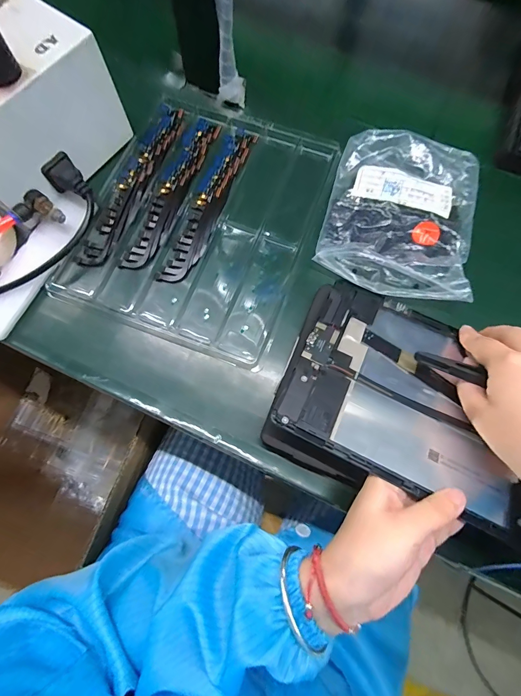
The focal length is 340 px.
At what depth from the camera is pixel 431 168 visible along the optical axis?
0.35m

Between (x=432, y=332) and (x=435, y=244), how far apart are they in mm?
106

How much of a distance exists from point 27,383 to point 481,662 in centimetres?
129.0

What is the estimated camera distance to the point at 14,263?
13.43 inches

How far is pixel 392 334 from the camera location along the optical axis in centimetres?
29.3

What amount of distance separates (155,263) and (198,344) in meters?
0.09

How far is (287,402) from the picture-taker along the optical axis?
0.25 m

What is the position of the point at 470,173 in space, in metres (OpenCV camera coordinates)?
(0.219, -0.182, 0.359)

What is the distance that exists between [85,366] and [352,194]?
310 millimetres

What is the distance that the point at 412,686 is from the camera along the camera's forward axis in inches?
35.11

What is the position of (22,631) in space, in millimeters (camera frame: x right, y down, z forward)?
(-159, 190, 230)

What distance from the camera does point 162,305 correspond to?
1.083 feet

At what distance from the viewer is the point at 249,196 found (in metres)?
0.36

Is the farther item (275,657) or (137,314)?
(137,314)

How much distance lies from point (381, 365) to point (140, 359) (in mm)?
213

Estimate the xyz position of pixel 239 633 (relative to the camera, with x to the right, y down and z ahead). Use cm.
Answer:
(-1.2, 17.0, 20.5)

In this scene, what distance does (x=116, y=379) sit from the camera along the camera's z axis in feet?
1.03

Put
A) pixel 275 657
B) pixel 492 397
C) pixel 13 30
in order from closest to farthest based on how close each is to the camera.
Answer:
pixel 275 657, pixel 492 397, pixel 13 30

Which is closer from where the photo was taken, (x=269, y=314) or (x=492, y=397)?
(x=492, y=397)

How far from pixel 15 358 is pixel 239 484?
57.5 cm

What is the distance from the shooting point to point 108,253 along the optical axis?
342mm

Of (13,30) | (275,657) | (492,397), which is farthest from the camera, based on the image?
(13,30)

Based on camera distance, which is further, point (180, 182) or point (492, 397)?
point (180, 182)
